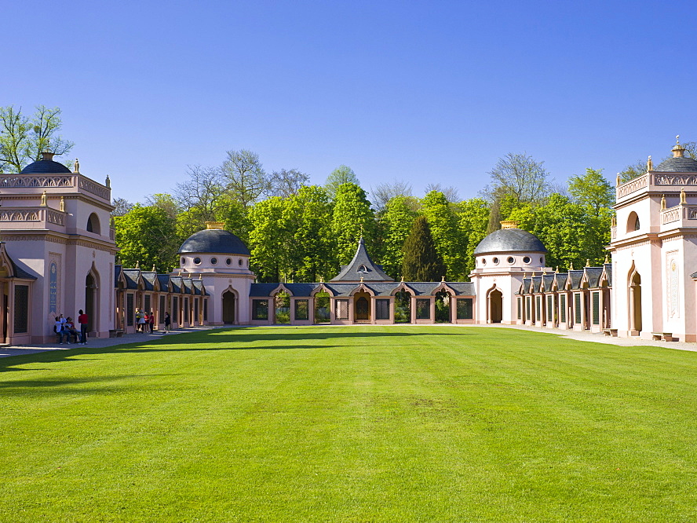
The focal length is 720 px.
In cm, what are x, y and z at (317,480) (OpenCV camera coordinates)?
(-31, 223, 726)

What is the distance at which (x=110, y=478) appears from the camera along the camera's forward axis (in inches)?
290

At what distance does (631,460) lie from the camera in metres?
8.04

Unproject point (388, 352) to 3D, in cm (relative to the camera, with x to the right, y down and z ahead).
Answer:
(143, 321, 2527)

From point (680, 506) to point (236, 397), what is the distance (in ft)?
27.4

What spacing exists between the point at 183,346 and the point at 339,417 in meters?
20.7

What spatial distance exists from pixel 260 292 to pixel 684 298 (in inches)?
1822

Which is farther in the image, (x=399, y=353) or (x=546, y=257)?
(x=546, y=257)

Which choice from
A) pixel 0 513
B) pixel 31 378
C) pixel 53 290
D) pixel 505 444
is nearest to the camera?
pixel 0 513

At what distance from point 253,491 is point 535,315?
5984 cm

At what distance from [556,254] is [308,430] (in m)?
71.3

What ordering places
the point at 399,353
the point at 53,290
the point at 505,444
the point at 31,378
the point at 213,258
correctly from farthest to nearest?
the point at 213,258 > the point at 53,290 > the point at 399,353 > the point at 31,378 > the point at 505,444

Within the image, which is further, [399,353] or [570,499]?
[399,353]

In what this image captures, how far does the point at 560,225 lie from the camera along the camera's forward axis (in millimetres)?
77052

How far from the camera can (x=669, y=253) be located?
35.5 m

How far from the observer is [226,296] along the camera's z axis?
72.2 metres

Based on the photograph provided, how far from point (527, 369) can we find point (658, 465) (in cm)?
1079

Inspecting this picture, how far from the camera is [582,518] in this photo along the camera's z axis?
6.10 meters

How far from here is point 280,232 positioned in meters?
79.4

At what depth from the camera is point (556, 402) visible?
12375 mm

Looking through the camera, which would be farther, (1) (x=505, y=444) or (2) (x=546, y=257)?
(2) (x=546, y=257)

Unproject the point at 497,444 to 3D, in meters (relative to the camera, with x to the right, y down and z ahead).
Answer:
(1.84, 2.27, 8.83)

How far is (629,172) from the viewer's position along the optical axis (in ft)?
240
